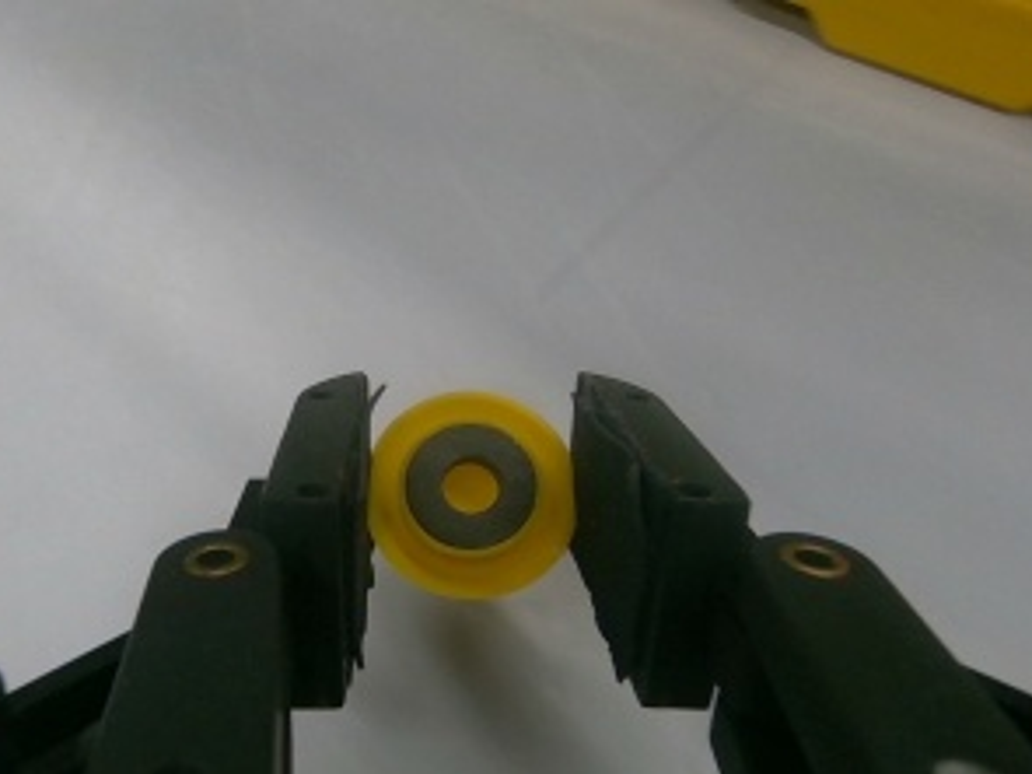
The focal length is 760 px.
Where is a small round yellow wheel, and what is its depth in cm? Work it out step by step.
Location: (470, 516)
Edge pixels: (470, 394), (470, 597)
Span in pixels = 597 - 394 = 203 px
True span ~ 2.4 cm
Distance from the camera = focal length * true span / span in pixels = 760 * 2.4 / 203 = 9.0 cm
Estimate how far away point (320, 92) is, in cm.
20.9
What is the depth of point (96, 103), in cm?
21.1
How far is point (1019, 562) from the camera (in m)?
0.130
